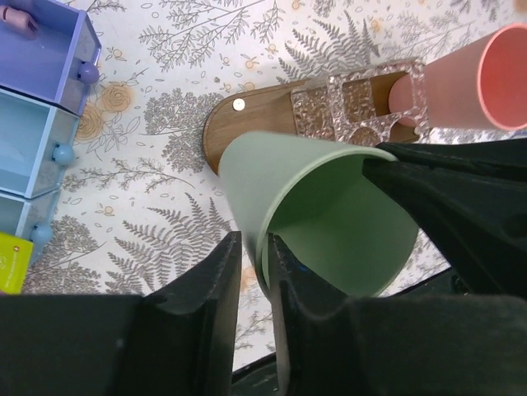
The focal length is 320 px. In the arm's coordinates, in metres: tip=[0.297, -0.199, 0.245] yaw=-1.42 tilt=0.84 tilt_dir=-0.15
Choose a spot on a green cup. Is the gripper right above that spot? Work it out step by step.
Green cup: at (291, 183)
Spot straight below the gripper: (192, 200)
Offset right in the picture ≈ 0.006 m
Offset up in the picture ≈ 0.027 m
Picture right, in the arm's axes = (cos(yaw), sin(yaw)) = (cos(-1.42), sin(-1.42)) = (0.150, -0.989)
Picture up, in the arm's axes = (-sin(yaw), cos(yaw)) = (0.989, 0.150)
Move = offset right · picture right + offset up · picture up = 0.006 · (0.150, -0.989) + 0.027 · (0.989, 0.150) = (0.028, -0.002) m
Target = tip + move = (0.297, -0.199) + (0.028, -0.002) = (0.325, -0.201) m
Length of the move = √(0.028² + (-0.002)²) = 0.028 m
Lined up (within 0.02 m)? 0.028 ≥ 0.02, so no
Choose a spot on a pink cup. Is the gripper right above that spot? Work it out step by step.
Pink cup: at (476, 84)
Spot straight below the gripper: (192, 200)
Offset right in the picture ≈ 0.211 m
Offset up in the picture ≈ 0.105 m
Picture right, in the arm's axes = (cos(yaw), sin(yaw)) = (cos(-1.42), sin(-1.42)) = (0.150, -0.989)
Picture up, in the arm's axes = (-sin(yaw), cos(yaw)) = (0.989, 0.150)
Move = offset right · picture right + offset up · picture up = 0.211 · (0.150, -0.989) + 0.105 · (0.989, 0.150) = (0.135, -0.193) m
Target = tip + move = (0.297, -0.199) + (0.135, -0.193) = (0.432, -0.392) m
Length of the move = √(0.135² + (-0.193)²) = 0.236 m
Lined up (within 0.02 m)? 0.236 ≥ 0.02, so no
